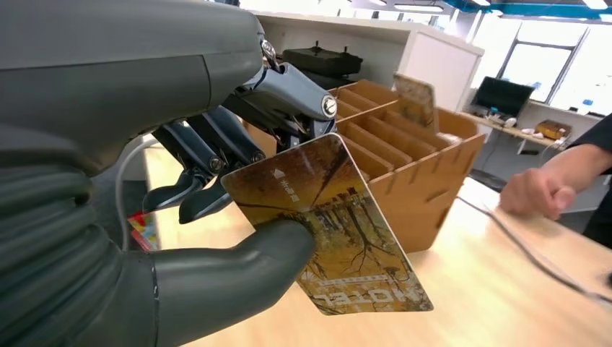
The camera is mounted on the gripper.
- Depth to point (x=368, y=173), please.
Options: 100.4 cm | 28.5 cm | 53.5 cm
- 28.5 cm
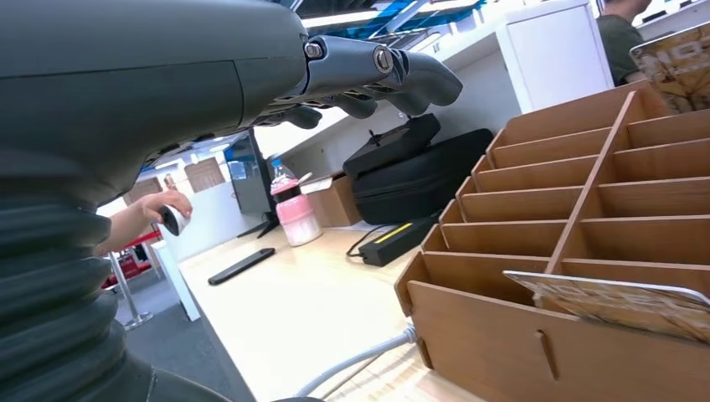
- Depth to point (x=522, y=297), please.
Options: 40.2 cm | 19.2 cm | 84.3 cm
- 19.2 cm
